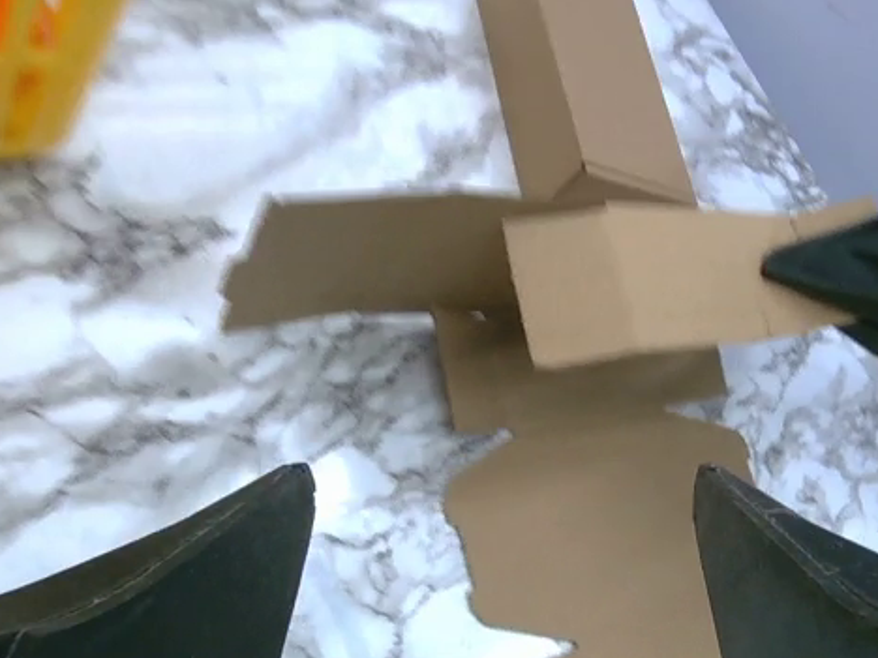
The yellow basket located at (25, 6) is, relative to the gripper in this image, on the left.
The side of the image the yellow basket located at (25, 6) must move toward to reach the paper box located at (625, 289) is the right.
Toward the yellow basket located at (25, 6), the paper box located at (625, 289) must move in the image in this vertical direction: up.
